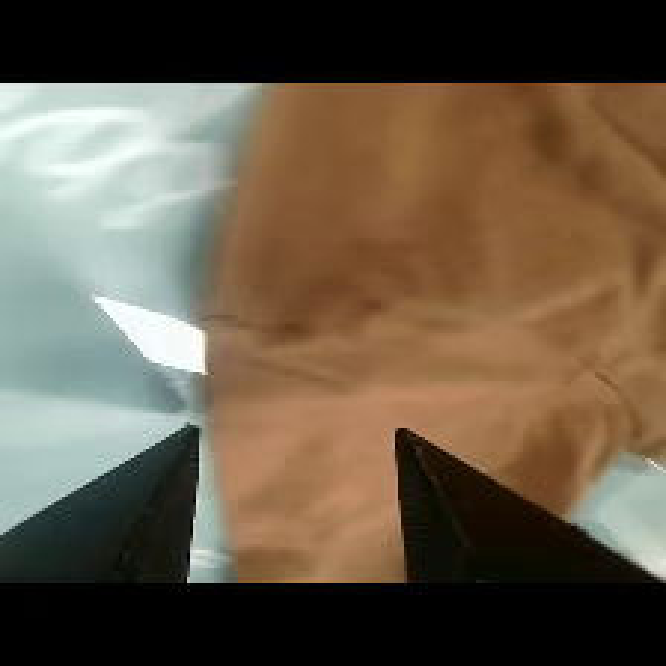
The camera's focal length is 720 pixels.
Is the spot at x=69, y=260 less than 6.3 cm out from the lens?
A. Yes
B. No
B. No
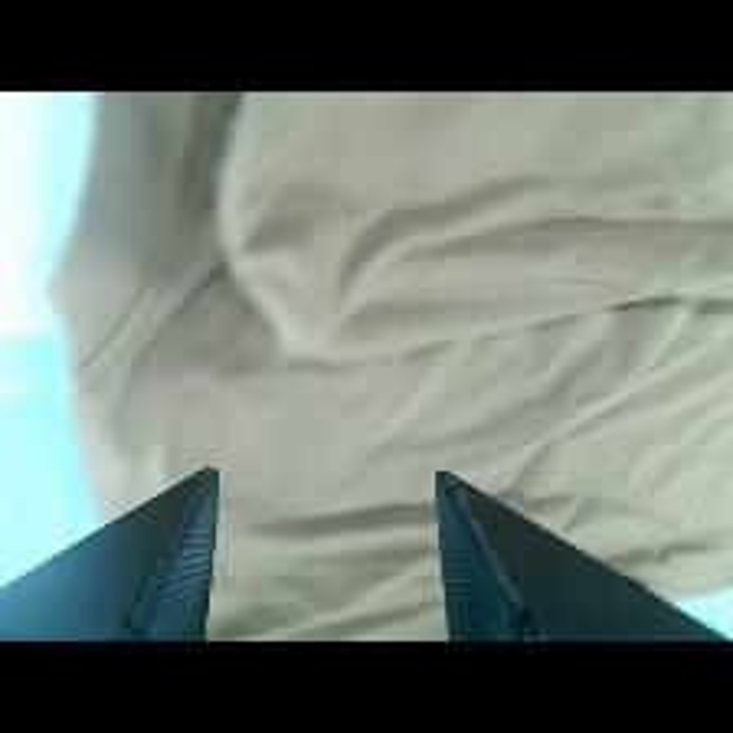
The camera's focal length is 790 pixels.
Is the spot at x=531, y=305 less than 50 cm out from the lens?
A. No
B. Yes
B. Yes
